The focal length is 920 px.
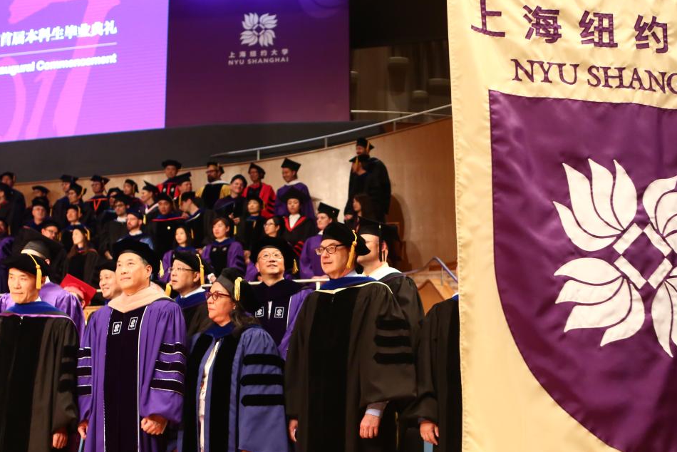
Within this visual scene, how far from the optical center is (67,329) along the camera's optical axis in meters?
5.10

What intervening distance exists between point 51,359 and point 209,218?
6.46 m

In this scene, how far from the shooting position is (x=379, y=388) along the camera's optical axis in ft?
13.6

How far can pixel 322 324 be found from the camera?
4.55m

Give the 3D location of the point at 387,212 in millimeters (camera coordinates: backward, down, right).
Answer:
(-11276, -168, 598)

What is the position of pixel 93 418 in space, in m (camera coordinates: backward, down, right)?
(-4.75, 0.99, -1.26)

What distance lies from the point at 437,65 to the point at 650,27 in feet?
37.5

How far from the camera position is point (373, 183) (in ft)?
36.6

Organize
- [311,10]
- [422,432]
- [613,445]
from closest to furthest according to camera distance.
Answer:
1. [613,445]
2. [422,432]
3. [311,10]

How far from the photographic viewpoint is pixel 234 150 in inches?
526

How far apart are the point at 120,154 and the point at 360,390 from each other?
34.1ft

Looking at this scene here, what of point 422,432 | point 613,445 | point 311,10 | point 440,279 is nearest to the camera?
point 613,445

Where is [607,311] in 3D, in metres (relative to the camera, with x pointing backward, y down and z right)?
(-2.40, 0.22, 0.71)

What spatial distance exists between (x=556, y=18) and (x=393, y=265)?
679 centimetres

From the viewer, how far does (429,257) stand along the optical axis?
11355 mm

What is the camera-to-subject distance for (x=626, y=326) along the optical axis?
7.86ft

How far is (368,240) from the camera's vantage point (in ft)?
16.1

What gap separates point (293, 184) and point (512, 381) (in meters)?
9.52

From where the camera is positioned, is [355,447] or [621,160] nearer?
[621,160]

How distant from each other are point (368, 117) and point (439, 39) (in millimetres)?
1611

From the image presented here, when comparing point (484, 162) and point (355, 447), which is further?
point (355, 447)

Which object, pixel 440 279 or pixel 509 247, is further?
pixel 440 279

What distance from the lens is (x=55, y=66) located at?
13.5 m
